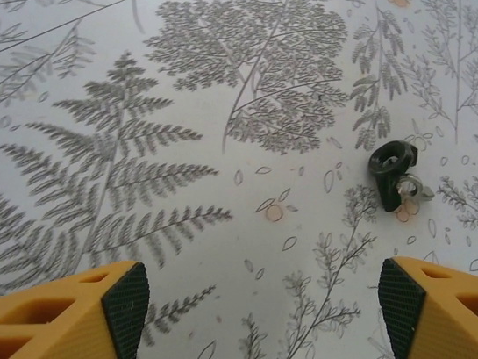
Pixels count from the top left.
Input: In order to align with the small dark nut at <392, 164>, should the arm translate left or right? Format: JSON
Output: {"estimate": "right"}
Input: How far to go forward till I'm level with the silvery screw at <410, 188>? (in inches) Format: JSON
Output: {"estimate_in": 2.9}
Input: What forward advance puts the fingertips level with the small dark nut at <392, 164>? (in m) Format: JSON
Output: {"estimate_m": 0.071}
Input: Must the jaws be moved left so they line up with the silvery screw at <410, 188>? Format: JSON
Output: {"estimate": false}
